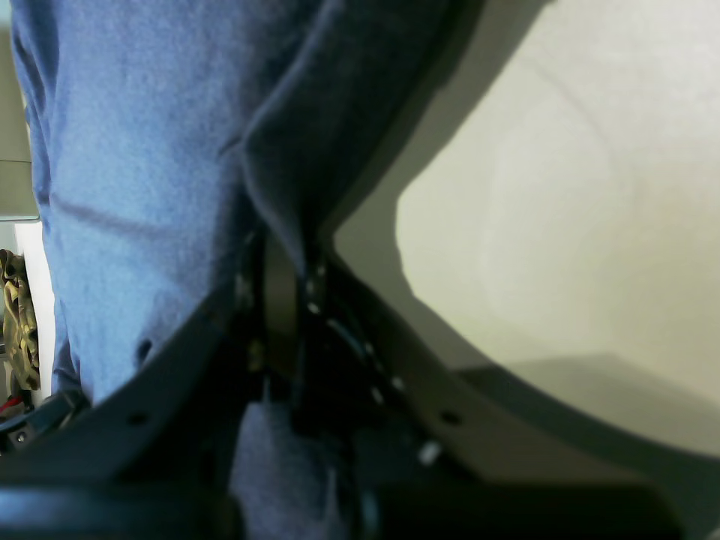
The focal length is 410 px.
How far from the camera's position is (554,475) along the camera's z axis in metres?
0.052

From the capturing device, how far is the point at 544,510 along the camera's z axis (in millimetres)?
41

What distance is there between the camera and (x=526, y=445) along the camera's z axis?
5.8 centimetres

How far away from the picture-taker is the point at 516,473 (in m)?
0.052

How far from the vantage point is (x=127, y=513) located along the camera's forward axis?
36 millimetres

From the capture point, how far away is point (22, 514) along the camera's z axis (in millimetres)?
35

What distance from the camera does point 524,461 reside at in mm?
54

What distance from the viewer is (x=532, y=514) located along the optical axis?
1.59 inches
